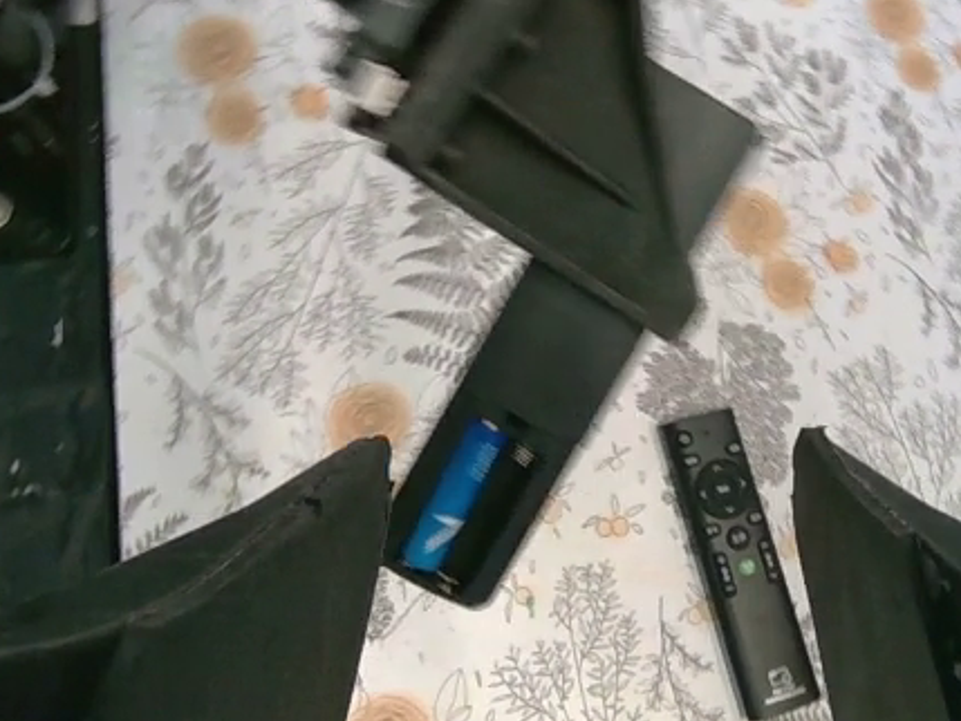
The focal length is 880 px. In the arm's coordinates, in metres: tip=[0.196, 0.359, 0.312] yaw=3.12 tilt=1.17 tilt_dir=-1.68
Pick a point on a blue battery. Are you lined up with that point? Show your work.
Blue battery: at (460, 484)
Where the gripper would land if lowered straight down: (528, 509)
Offset right in the picture ≈ -0.018 m
Offset up in the picture ≈ 0.006 m
Picture right, in the arm's axes = (cos(yaw), sin(yaw)) = (cos(3.12), sin(3.12)) = (-1.000, 0.022)
Picture up, in the arm's axes = (-sin(yaw), cos(yaw)) = (-0.022, -1.000)
Move = offset right × picture right + offset up × picture up = -0.018 × (-1.000, 0.022) + 0.006 × (-0.022, -1.000) = (0.018, -0.006) m
Target = tip + move = (0.196, 0.359) + (0.018, -0.006) = (0.214, 0.353) m
Length of the move = √(0.018² + (-0.006)²) = 0.019 m
Lined up (within 0.02 m)? 0.019 < 0.02, so yes
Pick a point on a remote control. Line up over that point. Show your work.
Remote control: at (720, 500)
Where the gripper would land if lowered straight down: (528, 509)
Offset right in the picture ≈ 0.119 m
Offset up in the picture ≈ 0.027 m
Picture right, in the arm's axes = (cos(yaw), sin(yaw)) = (cos(3.12), sin(3.12)) = (-1.000, 0.022)
Picture up, in the arm's axes = (-sin(yaw), cos(yaw)) = (-0.022, -1.000)
Move = offset right × picture right + offset up × picture up = 0.119 × (-1.000, 0.022) + 0.027 × (-0.022, -1.000) = (-0.120, -0.024) m
Target = tip + move = (0.196, 0.359) + (-0.120, -0.024) = (0.076, 0.335) m
Length of the move = √((-0.120)² + (-0.024)²) = 0.122 m
Already lined up (within 0.02 m)? 0.122 ≥ 0.02, so no
